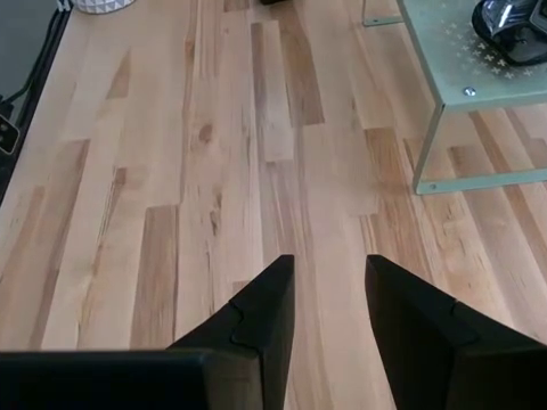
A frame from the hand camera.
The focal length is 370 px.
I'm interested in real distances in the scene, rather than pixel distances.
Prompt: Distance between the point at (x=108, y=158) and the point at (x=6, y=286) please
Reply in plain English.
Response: The point at (x=108, y=158) and the point at (x=6, y=286) are 17.5 cm apart.

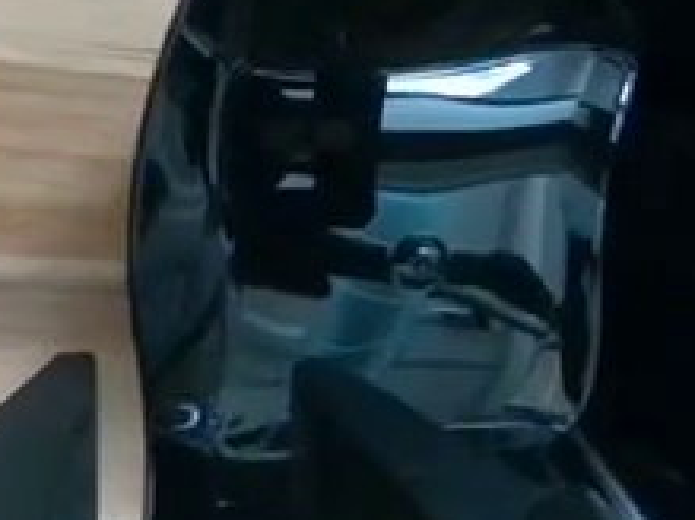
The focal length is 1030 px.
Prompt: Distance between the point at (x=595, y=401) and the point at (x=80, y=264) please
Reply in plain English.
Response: The point at (x=595, y=401) and the point at (x=80, y=264) are 6.4 cm apart.

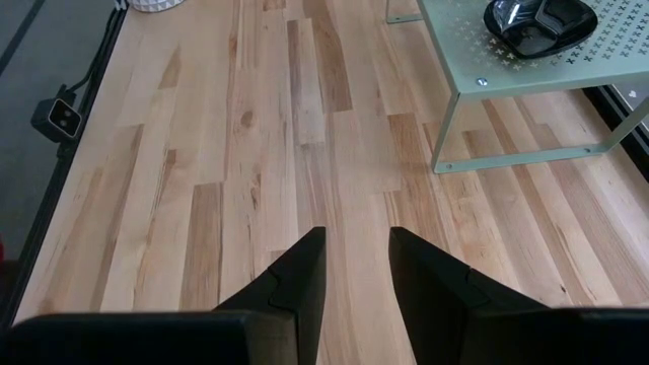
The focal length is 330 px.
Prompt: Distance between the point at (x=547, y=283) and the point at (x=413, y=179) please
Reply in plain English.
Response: The point at (x=547, y=283) and the point at (x=413, y=179) are 17.3 cm apart.

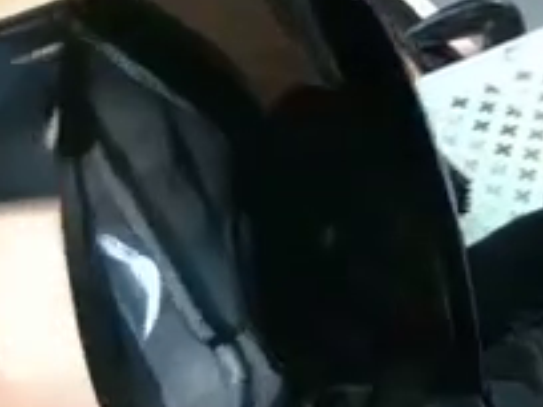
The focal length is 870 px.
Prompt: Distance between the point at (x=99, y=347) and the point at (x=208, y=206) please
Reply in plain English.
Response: The point at (x=99, y=347) and the point at (x=208, y=206) are 3.2 cm apart.

